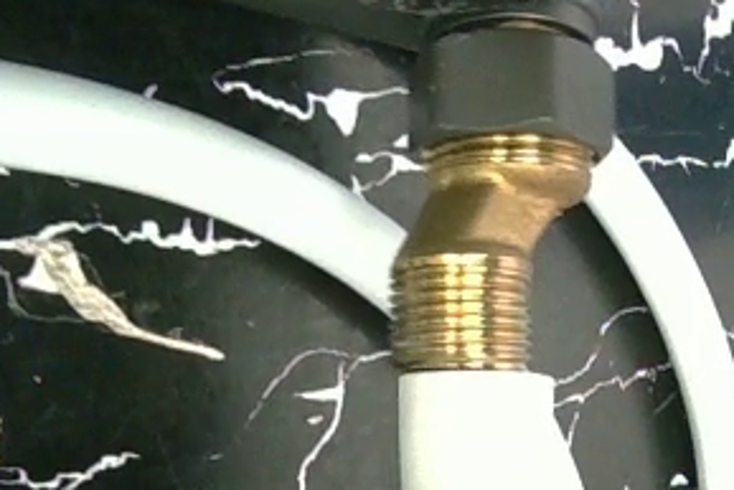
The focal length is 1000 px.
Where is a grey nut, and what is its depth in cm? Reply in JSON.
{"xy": [501, 79], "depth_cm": 13.0}
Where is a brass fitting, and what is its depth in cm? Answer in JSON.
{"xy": [460, 278], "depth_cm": 13.1}
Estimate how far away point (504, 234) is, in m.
0.132
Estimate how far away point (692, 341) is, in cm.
22.9
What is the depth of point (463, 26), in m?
0.131
